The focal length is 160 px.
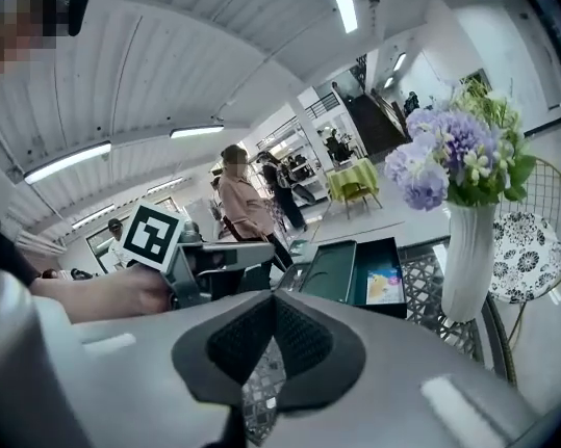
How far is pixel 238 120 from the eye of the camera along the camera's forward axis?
3430 mm

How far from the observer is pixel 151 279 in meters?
0.145

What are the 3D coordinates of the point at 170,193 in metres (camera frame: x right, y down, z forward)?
(-3.851, -1.018, 4.709)

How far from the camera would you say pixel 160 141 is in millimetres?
2414

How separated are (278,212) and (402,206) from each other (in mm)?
1908

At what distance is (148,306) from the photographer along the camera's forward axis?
0.142 meters

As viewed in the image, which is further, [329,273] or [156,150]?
[156,150]

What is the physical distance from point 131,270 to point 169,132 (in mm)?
3164

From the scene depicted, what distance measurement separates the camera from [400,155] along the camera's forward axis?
122 mm

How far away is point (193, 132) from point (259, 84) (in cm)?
160.6

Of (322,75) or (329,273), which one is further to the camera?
(322,75)

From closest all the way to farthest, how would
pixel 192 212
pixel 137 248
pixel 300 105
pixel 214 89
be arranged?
pixel 137 248 → pixel 214 89 → pixel 300 105 → pixel 192 212

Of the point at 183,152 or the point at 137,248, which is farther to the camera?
the point at 183,152

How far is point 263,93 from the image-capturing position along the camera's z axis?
275.0 centimetres

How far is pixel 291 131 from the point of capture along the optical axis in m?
3.206

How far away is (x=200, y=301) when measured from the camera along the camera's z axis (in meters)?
0.165

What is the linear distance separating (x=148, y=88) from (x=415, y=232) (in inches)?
136.23

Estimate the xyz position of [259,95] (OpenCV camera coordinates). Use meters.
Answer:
(-0.432, -2.798, 2.768)

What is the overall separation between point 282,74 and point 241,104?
3.587ft

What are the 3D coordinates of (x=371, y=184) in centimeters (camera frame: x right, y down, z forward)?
(113.7, -48.2, 178.2)

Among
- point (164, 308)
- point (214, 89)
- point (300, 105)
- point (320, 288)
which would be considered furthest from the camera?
point (300, 105)

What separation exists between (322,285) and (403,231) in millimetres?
1501

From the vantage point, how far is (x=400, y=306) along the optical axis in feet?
0.828
